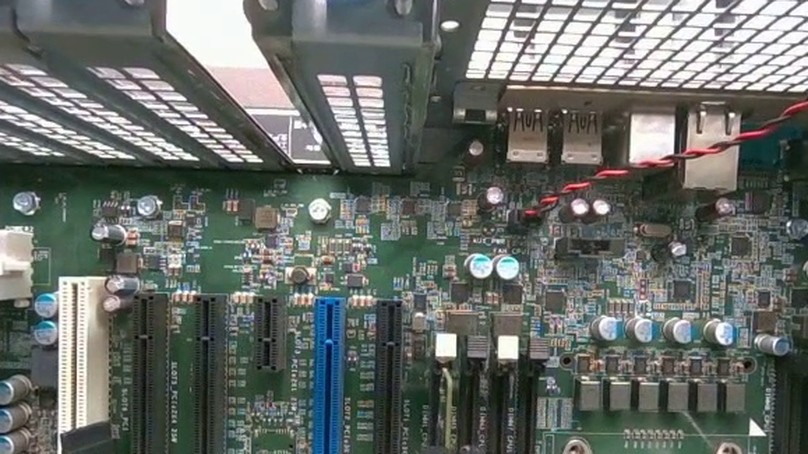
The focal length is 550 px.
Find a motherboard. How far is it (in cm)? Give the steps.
Position in the image: (275, 334)
Opposite edges: (12, 392), (775, 383)
Apparent size = √((775 - 12)² + (392 - 383)²) = 763 px
Actual size ≈ 27.0 cm
Distance from the camera = focal length · actual size / apparent size = 550 · 27.0 / 763 = 19.5 cm
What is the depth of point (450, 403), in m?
0.192
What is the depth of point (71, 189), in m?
0.190
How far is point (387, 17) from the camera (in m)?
0.084
